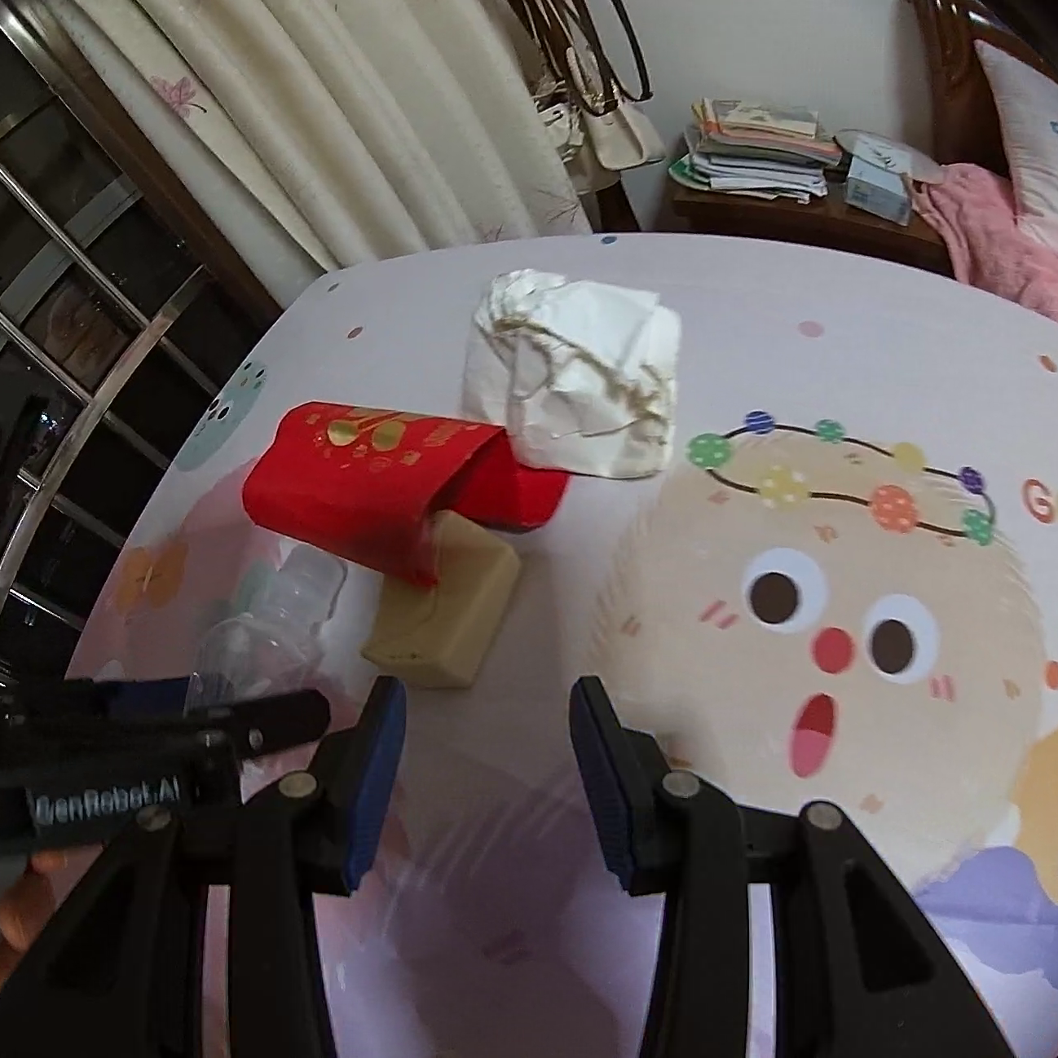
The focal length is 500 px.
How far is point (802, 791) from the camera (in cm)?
11.0
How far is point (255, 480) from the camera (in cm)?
16.5
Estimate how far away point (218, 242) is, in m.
0.460
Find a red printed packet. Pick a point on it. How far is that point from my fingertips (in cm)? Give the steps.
Where the fingertips would meet: pixel (490, 697), depth ≈ 12.9 cm
Red printed packet: pixel (355, 482), depth ≈ 14.6 cm
Forward = object depth - fingertip depth = 14.6 - 12.9 = 1.7 cm
Right of the fingertips ≈ -4.1 cm
Down from the fingertips ≈ -6.0 cm
Total distance = sqrt(forward^2 + right^2 + down^2) = sqrt(1.7^2 + (-4.1)^2 + (-6.0)^2) = 7.5 cm
